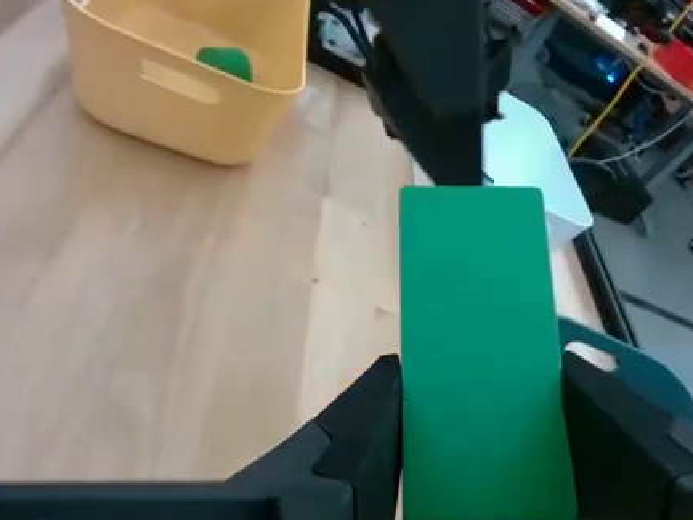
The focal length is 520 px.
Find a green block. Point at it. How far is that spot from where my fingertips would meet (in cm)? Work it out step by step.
Where the fingertips would meet: pixel (467, 376), depth ~ 10.9 cm
Green block: pixel (486, 453), depth ~ 8.7 cm
Forward = object depth - fingertip depth = 8.7 - 10.9 = -2.2 cm
Right of the fingertips ~ 0.1 cm
Down from the fingertips ~ 0.9 cm
Total distance = sqrt(forward**2 + right**2 + down**2) = sqrt((-2.2)**2 + 0.1**2 + 0.9**2) = 2.4 cm
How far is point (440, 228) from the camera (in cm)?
10.1
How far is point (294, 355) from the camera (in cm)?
30.8
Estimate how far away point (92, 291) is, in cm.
26.7
